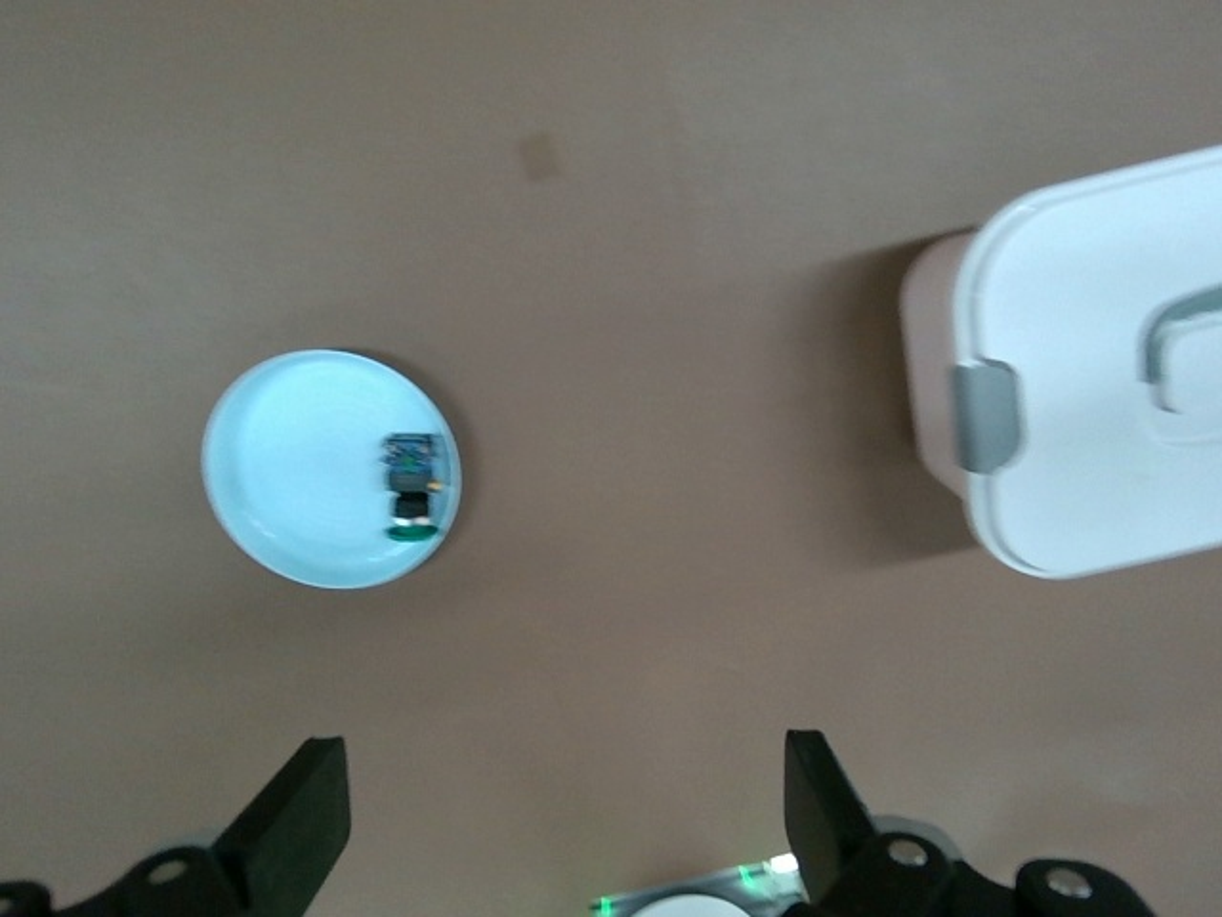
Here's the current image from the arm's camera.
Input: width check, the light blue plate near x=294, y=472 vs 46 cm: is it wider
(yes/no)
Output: no
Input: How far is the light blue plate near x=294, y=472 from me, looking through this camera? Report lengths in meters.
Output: about 0.561 m
